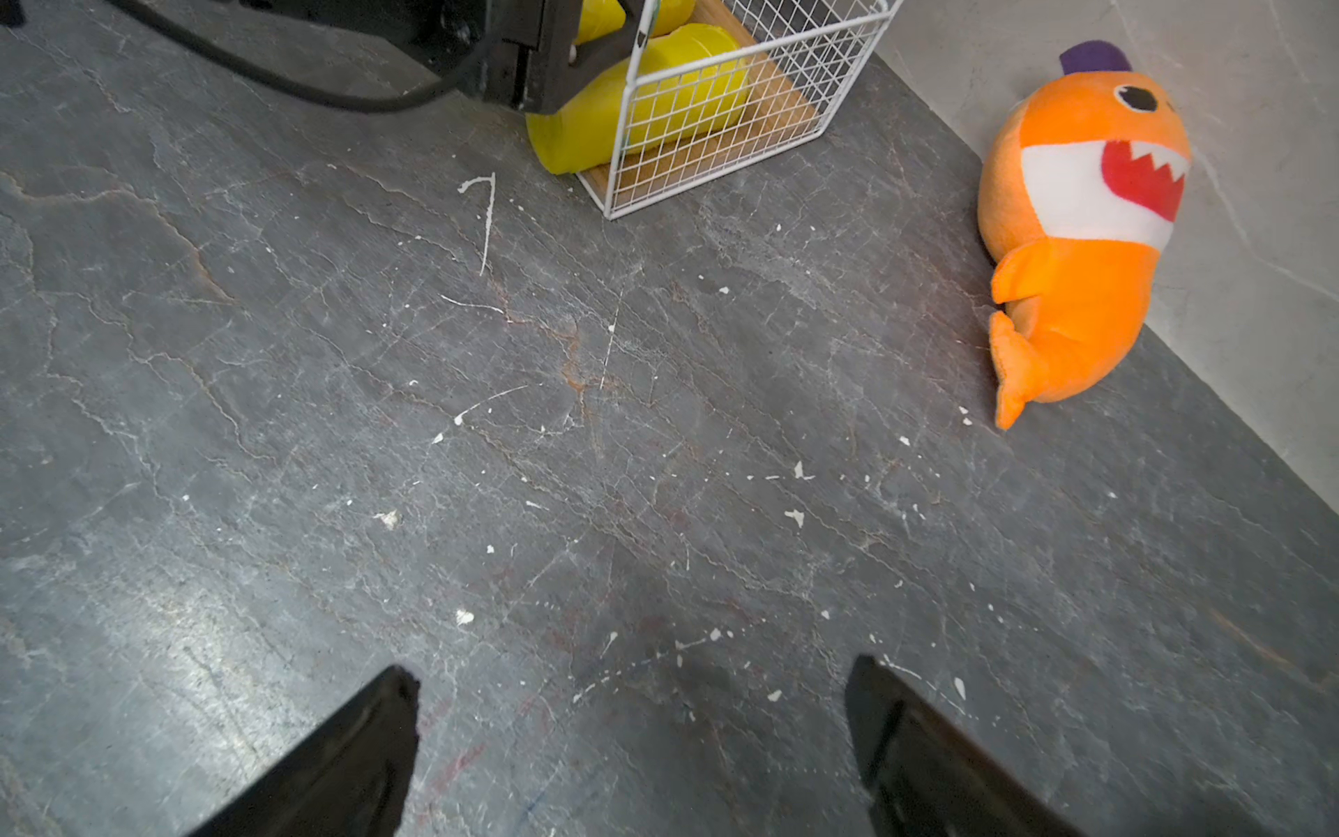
> Sweeping the orange plush shark away from the yellow roll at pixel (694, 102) means moving it which way in the image, right or left? Answer in JSON.
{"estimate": "right"}
> Suppose the yellow roll stays put and the orange plush shark gets nudged away from it. Seen from the camera, does the orange plush shark slide right or left? Answer in JSON.
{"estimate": "right"}
